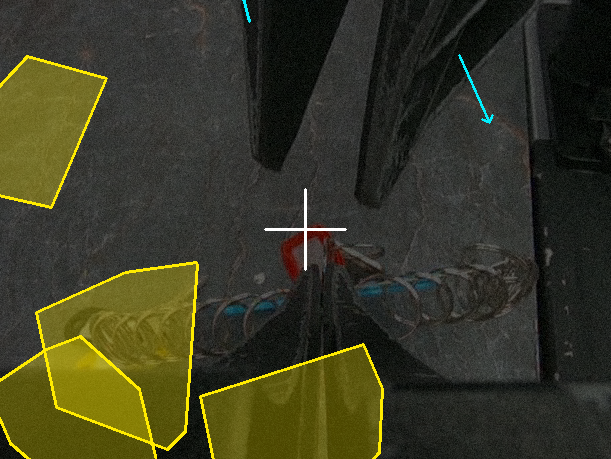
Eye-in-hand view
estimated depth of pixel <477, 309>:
167 mm
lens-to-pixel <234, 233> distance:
317 mm
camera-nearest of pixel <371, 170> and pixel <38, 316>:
pixel <371, 170>
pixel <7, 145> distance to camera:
385 mm
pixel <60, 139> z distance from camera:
385 mm
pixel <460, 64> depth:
148 mm
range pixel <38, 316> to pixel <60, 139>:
150 mm
